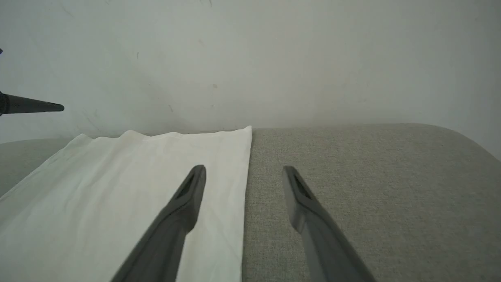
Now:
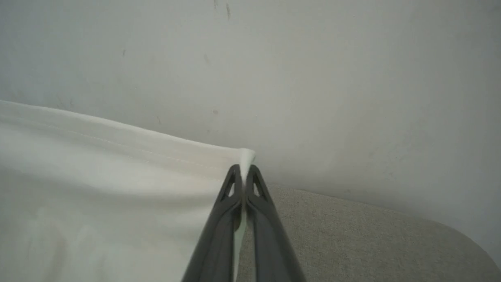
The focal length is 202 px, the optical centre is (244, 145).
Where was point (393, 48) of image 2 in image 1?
out of view
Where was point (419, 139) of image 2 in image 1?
[382, 57]
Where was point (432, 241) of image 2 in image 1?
[414, 127]
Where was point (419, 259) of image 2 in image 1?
[403, 136]
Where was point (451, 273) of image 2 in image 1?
[432, 140]
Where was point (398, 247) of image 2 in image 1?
[384, 133]
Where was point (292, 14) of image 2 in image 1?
out of view
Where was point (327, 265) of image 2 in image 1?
[328, 148]
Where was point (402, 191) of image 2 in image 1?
[388, 111]
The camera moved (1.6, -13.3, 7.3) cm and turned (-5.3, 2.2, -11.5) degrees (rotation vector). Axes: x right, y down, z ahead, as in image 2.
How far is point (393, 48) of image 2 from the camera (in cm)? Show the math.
Same point in image 1: out of view, so can't triangulate
Depth by eye ≈ 21.1 cm
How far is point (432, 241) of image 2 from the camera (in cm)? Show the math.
Same point in image 1: (414, 127)
Lens distortion: too large to triangulate
Depth by eye ≈ 25.5 cm
